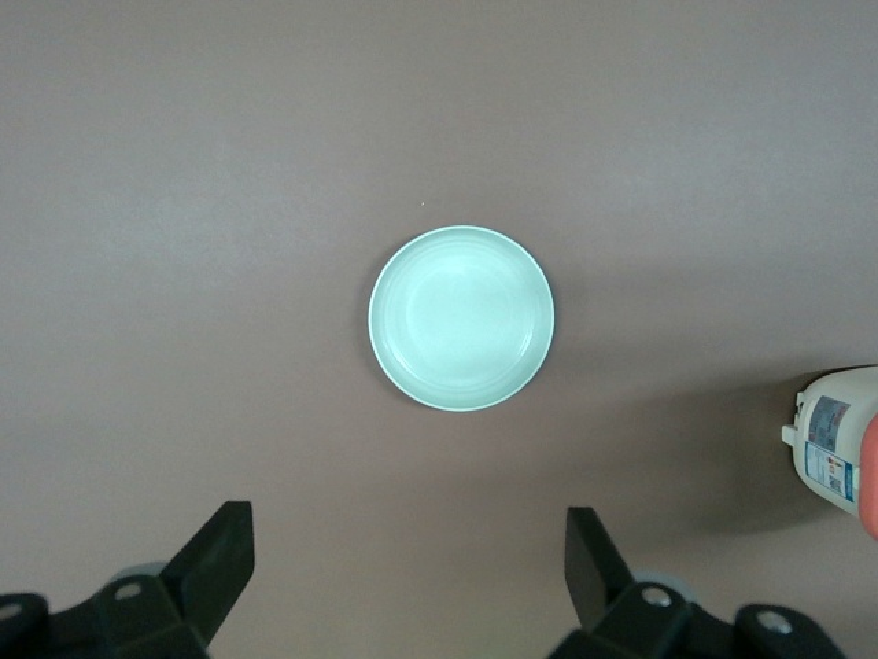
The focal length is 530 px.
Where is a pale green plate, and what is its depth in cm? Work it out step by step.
Pixel: (461, 309)
Edge pixels: (396, 384), (527, 253)
Apparent size = √((527 − 396)² + (384 − 253)²) = 185 px
Actual size ≈ 18.5 cm
Distance = focal length × actual size ÷ apparent size = 530 × 18.5 ÷ 185 = 53.0 cm
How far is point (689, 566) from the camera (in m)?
0.593
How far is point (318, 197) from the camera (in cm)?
52.5
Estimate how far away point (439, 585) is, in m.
0.592
